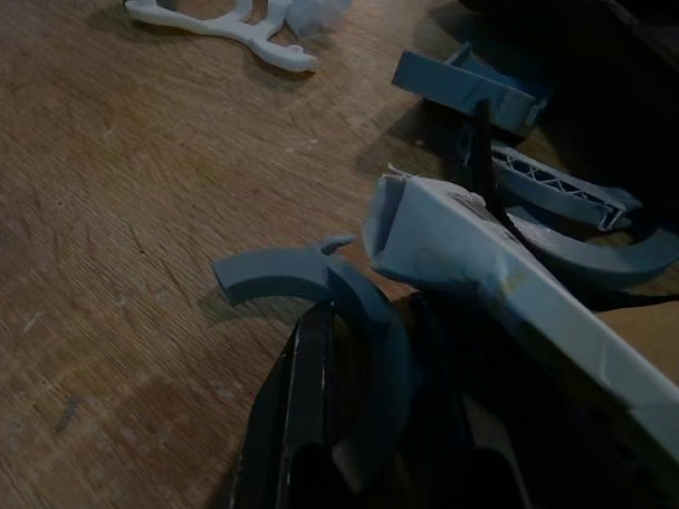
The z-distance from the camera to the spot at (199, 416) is 90 millimeters.
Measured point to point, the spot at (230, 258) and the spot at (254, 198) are 23 millimeters apart.
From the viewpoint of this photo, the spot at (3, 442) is 86 millimeters away.
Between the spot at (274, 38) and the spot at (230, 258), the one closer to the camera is the spot at (230, 258).
